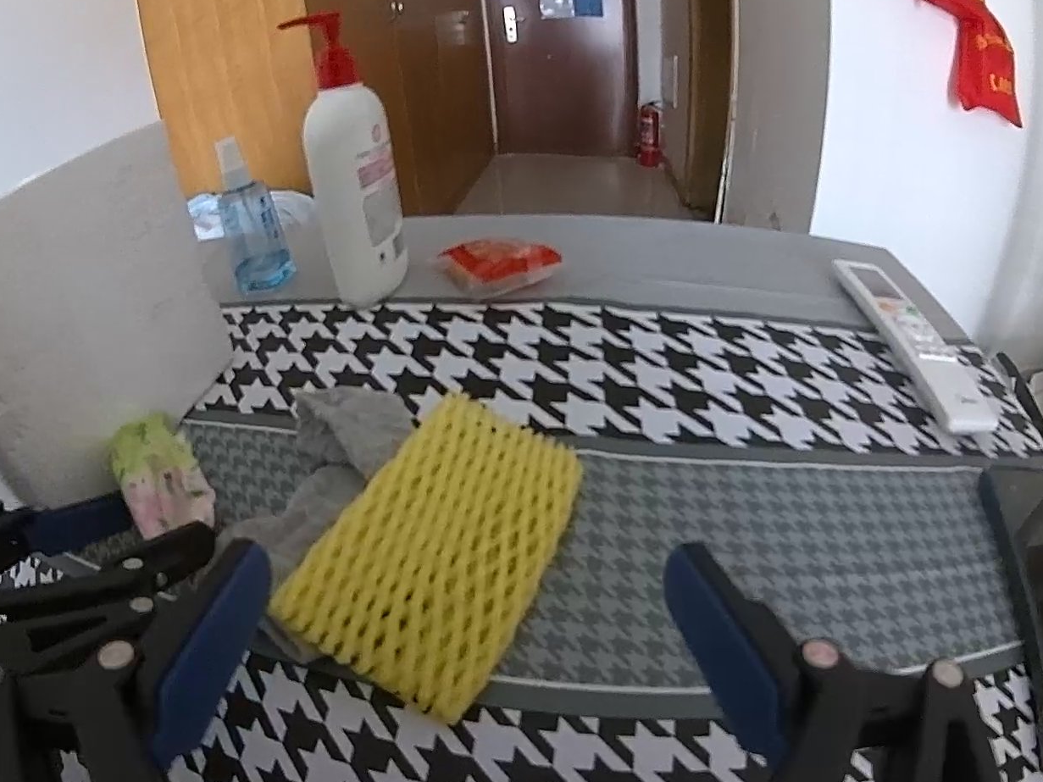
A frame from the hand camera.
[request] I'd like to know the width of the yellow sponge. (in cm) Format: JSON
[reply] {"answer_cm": 6.9}
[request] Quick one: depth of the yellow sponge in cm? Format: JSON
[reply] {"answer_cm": 15.6}
